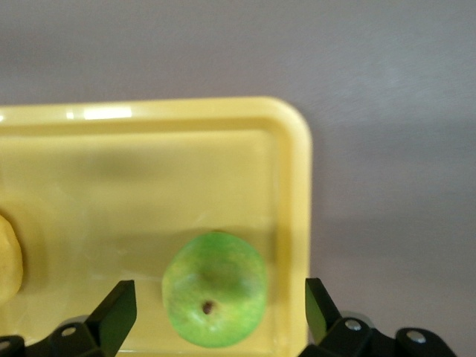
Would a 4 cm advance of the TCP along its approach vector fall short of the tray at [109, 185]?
yes

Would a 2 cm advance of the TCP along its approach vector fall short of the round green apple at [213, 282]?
yes

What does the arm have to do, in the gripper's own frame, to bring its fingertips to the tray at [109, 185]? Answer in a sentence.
The TCP reaches the tray at [109, 185] after a tool-frame translation of 10 cm left, 4 cm up and 10 cm forward.

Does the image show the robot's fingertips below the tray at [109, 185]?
Yes.

